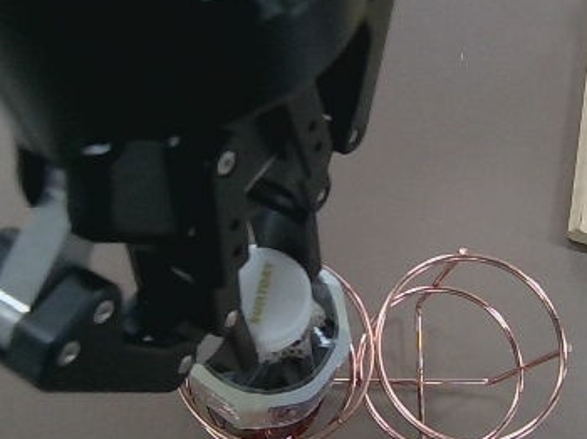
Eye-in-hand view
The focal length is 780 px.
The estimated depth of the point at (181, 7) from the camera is 5.1 in.
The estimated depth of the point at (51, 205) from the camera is 7.3 in.
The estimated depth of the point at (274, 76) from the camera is 5.8 in.
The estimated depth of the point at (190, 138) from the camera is 6.5 in.
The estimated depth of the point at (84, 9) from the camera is 5.1 in.
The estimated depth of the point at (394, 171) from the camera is 19.6 in.
